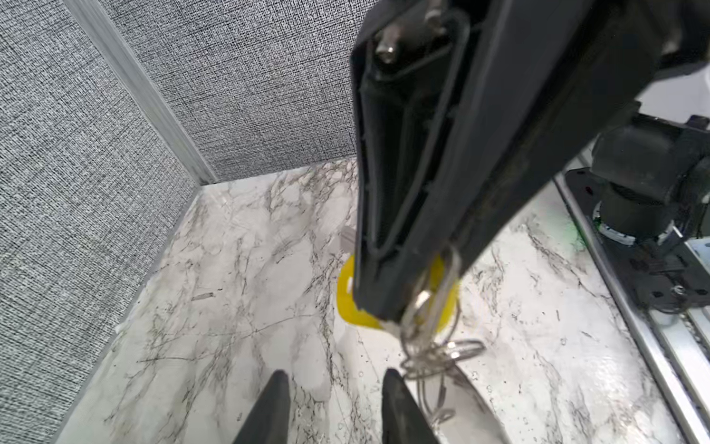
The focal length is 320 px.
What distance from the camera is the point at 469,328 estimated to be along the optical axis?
386 mm

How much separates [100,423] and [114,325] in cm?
17.2

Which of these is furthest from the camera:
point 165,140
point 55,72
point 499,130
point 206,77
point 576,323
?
point 165,140

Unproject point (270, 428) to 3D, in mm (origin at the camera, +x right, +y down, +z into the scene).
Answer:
(-19, 42, 71)

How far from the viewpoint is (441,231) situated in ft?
0.237

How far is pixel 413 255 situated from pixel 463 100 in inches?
1.27

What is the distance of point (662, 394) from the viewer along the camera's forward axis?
31.5 centimetres

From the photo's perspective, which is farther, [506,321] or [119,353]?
[119,353]

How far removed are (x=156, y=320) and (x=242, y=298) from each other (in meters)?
0.159

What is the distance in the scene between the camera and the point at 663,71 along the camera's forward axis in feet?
0.315

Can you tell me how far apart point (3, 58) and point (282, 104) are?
0.436m

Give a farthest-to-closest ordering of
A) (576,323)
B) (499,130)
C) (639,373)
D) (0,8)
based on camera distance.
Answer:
(0,8), (576,323), (639,373), (499,130)

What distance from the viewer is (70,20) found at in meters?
0.515

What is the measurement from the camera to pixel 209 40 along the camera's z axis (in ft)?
1.885

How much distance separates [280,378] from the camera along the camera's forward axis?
8.6cm

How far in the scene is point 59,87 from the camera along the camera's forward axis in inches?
19.52

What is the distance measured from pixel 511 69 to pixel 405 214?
34 millimetres

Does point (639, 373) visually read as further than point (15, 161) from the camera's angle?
No

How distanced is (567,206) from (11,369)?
2.609 ft

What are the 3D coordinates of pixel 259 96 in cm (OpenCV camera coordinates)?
(-20.3, -24.9, 64.9)

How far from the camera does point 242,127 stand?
27.78 inches

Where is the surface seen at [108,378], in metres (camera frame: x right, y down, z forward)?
(-0.376, 0.221, 0.466)

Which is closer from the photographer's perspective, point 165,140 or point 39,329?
point 39,329
